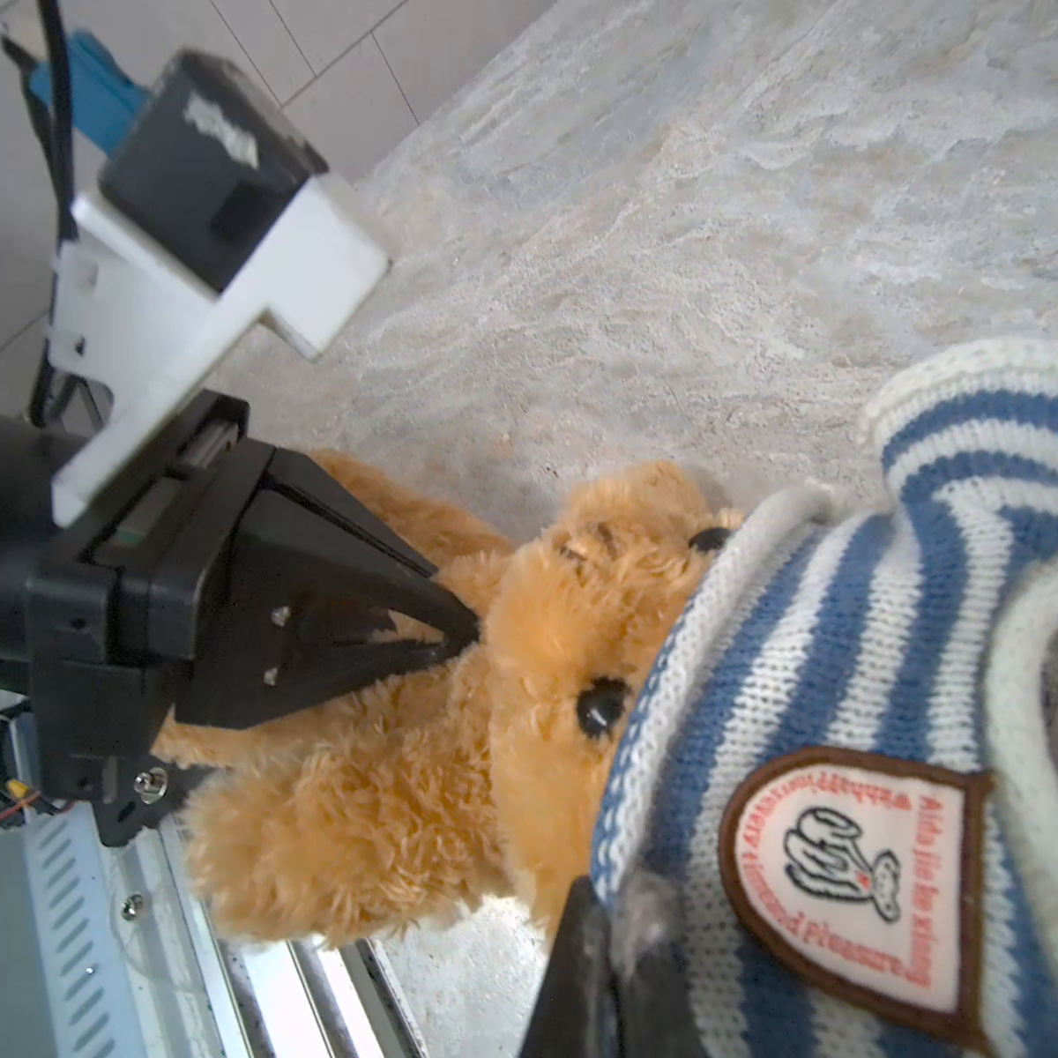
| width (the sewn badge at [848, 853]) | 0.034 m |
| est. distance the small blue-and-white striped knitted shirt at [866, 629] to the sewn badge at [848, 853] | 0.034 m |
| the small blue-and-white striped knitted shirt at [866, 629] camera range | 0.101 m |
